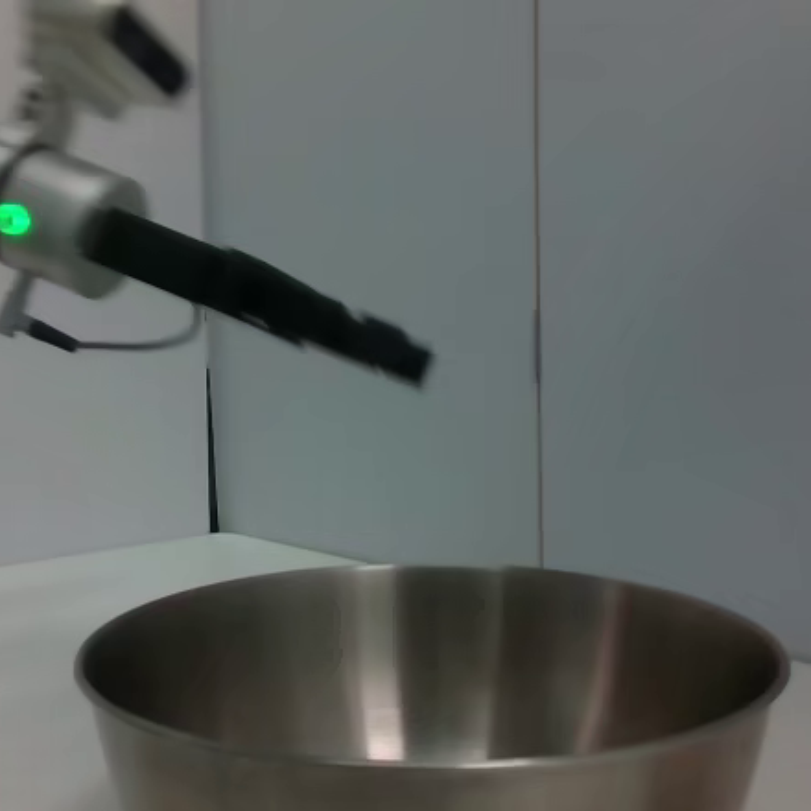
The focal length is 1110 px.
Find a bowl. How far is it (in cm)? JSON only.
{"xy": [334, 727], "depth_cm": 43.9}
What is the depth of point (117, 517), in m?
0.978
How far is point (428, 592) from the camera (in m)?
0.457
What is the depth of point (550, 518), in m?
0.741
